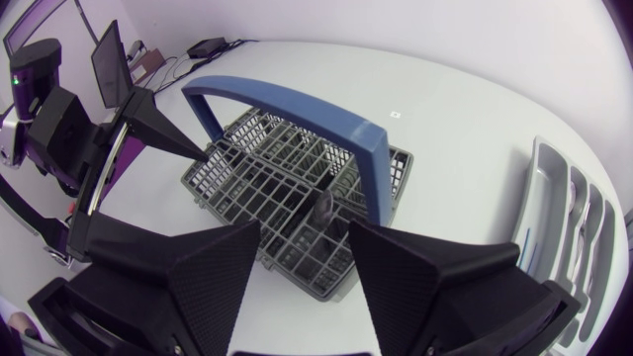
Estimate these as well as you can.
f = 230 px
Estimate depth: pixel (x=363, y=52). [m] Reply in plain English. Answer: Depth: 0.57 meters.
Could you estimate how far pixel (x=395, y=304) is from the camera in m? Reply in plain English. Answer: Depth: 0.07 meters.
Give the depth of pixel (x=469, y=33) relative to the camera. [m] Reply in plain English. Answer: 0.36 meters, roughly.
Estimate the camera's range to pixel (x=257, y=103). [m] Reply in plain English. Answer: 0.12 meters from the camera.
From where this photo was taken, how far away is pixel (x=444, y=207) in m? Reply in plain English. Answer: Depth: 0.27 meters.
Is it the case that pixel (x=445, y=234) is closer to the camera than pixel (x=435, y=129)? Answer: Yes
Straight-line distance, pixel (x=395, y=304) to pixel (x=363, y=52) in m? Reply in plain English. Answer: Approximately 0.64 meters.
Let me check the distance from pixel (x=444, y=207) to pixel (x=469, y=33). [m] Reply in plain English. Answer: My estimate is 0.44 meters.
